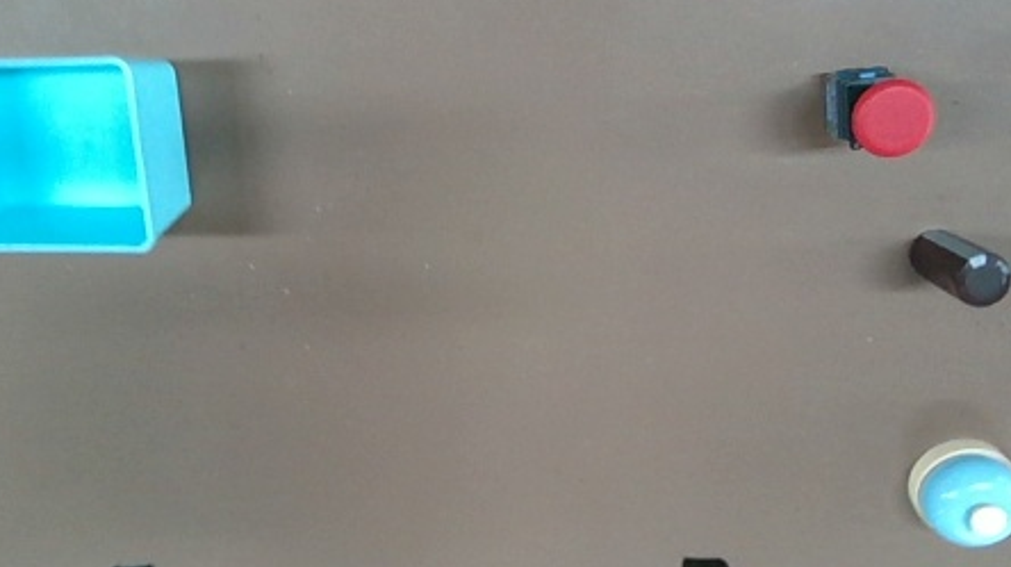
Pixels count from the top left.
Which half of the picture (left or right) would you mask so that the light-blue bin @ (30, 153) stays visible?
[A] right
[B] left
[A] right
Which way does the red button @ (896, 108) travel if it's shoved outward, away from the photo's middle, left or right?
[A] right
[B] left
[A] right
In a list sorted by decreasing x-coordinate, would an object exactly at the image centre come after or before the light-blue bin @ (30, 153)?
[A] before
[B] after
[A] before
